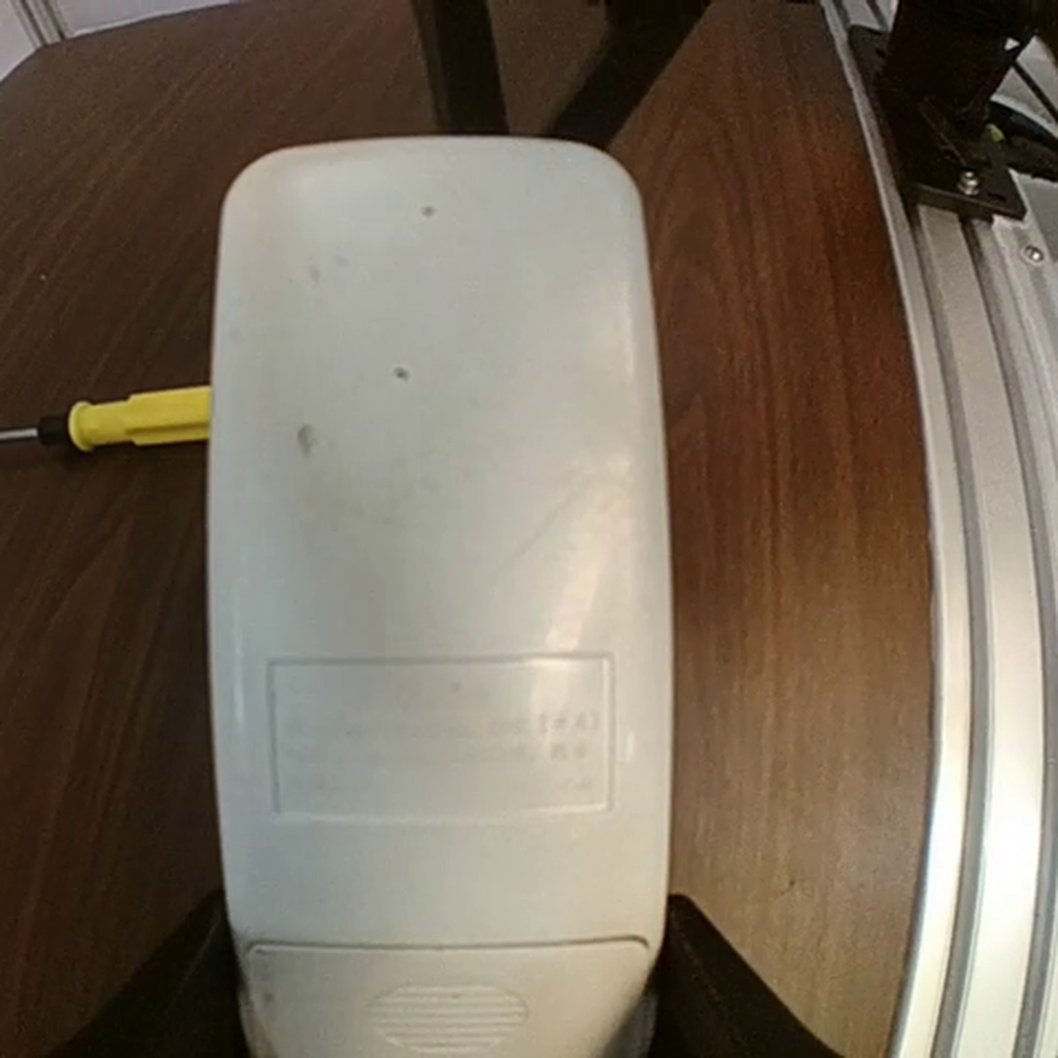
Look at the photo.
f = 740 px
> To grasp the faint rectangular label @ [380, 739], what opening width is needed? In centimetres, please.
1.7 centimetres or so.
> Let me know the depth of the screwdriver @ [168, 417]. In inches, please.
Approximately 9.8 inches.
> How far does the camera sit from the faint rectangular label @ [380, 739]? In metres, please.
Depth: 0.077 metres.
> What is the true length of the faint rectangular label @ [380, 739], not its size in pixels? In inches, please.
About 1.4 inches, I think.
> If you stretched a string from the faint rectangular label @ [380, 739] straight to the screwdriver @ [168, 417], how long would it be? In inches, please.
Straight line: 8.1 inches.
